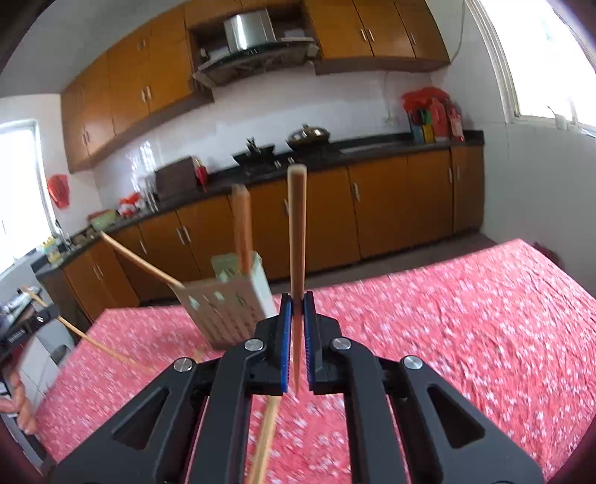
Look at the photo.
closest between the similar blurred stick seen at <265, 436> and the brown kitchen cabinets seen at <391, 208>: the similar blurred stick
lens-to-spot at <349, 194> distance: 136 centimeters
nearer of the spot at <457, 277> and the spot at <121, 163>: the spot at <457, 277>
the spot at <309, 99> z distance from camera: 160 centimeters
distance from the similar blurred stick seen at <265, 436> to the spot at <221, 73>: 186 centimeters
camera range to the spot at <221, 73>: 126 centimeters
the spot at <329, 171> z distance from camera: 131 centimeters
